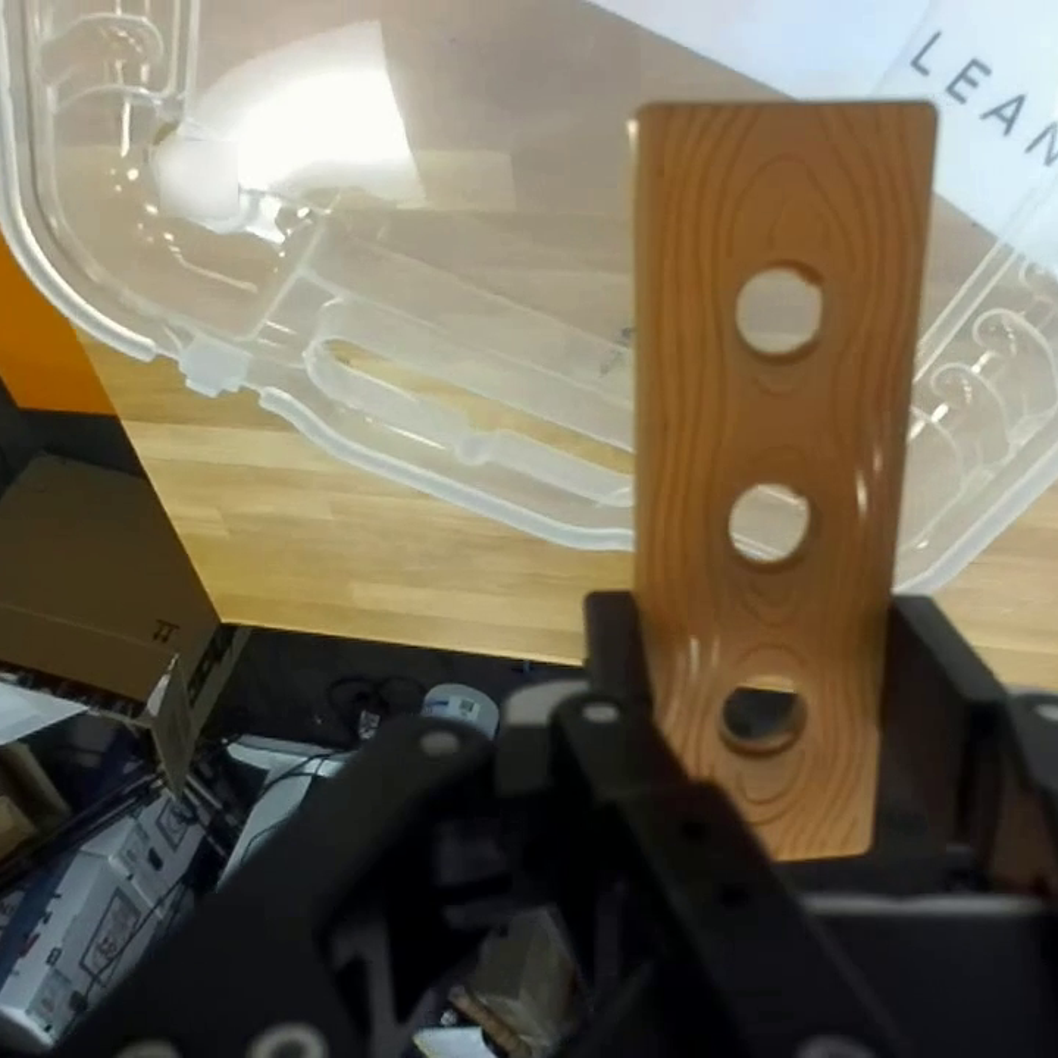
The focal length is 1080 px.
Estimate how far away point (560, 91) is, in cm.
28.0
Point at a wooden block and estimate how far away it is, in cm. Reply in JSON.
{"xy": [782, 185], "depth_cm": 14.1}
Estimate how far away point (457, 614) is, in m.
0.67
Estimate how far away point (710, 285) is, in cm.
14.6
